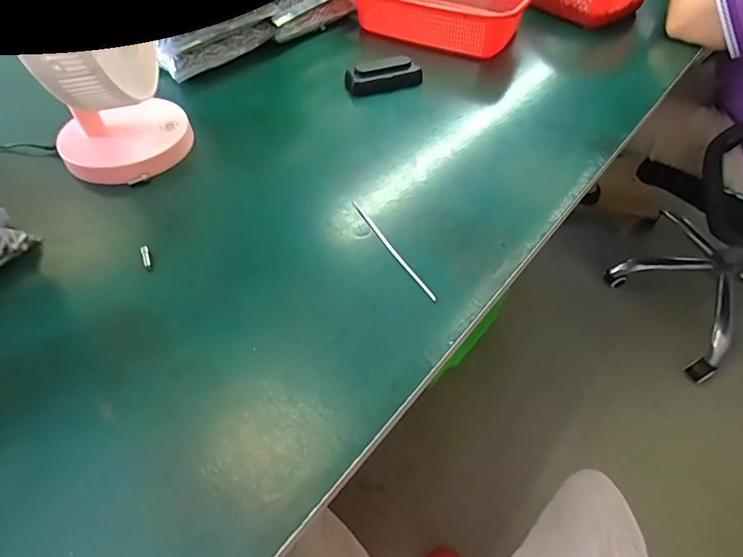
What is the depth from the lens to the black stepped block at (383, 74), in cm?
62.7
